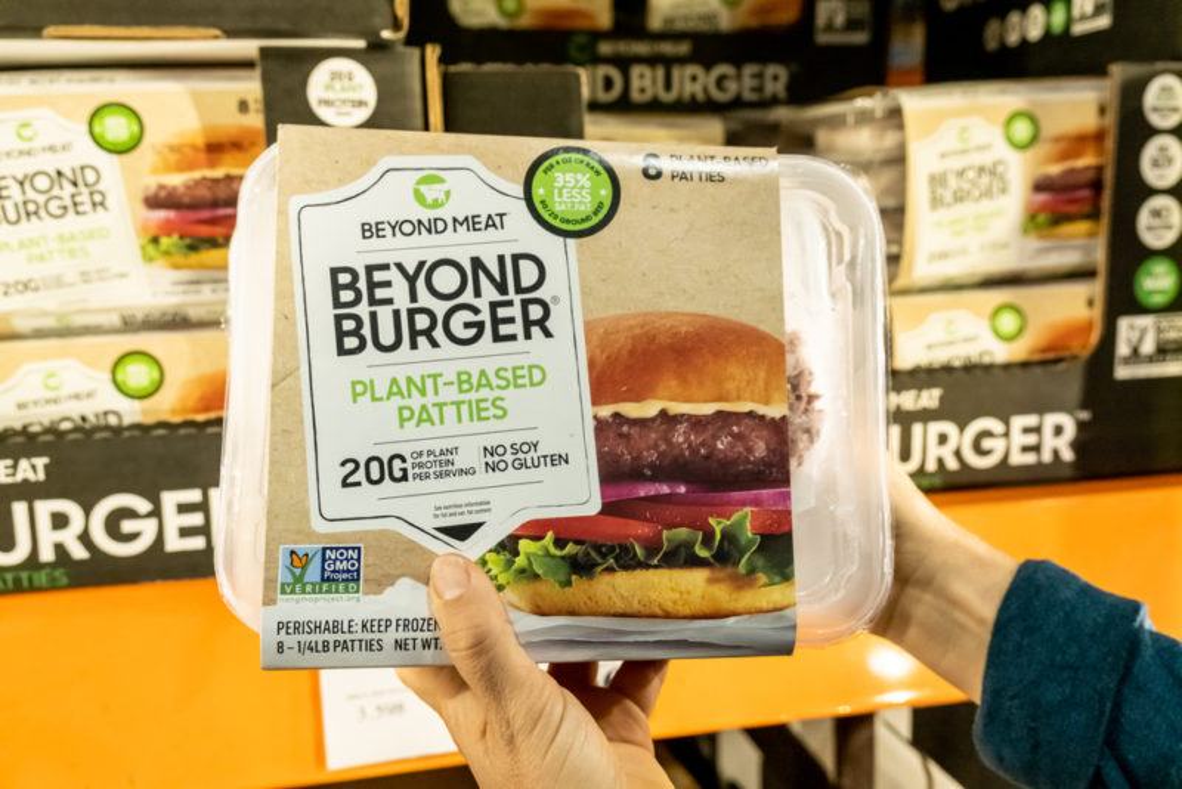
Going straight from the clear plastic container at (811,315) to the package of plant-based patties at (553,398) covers 118 millimeters.
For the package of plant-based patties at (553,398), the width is 225 millimeters.
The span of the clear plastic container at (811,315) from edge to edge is 245 millimeters.
